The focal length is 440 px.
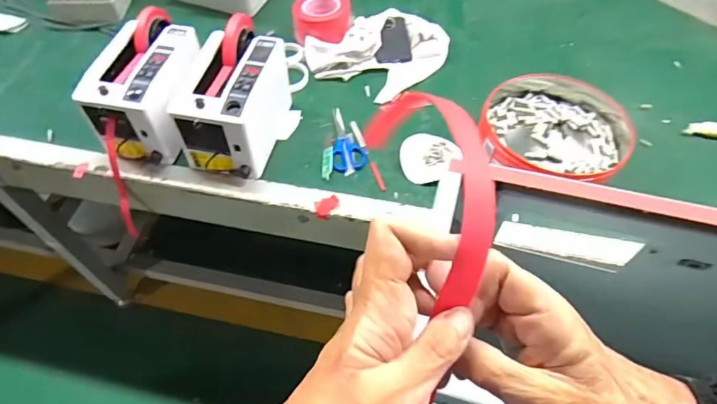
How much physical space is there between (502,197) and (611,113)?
55.0cm

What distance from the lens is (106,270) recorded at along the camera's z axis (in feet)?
4.233

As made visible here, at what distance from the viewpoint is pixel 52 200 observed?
1012mm

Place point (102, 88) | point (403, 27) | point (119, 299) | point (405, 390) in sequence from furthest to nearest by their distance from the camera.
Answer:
point (119, 299)
point (403, 27)
point (102, 88)
point (405, 390)

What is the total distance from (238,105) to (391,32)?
427mm

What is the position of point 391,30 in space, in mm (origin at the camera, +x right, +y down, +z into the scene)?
(69, -364, 959)

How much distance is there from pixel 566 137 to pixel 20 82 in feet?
3.621

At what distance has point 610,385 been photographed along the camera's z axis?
20.7 centimetres

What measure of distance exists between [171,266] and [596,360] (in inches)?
53.71

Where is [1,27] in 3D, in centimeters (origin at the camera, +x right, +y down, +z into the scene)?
(-82.3, -40.0, 99.5)

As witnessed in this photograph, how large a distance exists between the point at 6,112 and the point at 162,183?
401mm

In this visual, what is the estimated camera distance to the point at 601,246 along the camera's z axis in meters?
0.672

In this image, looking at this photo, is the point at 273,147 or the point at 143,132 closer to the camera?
the point at 143,132

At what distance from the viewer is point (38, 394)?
129.2 cm

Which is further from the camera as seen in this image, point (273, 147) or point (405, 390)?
point (273, 147)

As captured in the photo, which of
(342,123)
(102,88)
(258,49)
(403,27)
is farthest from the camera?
(403,27)

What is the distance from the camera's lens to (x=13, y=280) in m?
1.424

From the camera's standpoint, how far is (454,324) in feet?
0.649

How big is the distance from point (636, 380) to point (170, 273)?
1.386 m

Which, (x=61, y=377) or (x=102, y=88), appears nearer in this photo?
(x=102, y=88)

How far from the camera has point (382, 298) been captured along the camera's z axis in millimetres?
185

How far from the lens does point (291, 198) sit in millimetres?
747

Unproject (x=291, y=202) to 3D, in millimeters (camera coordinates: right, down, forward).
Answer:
(-115, 1, 741)
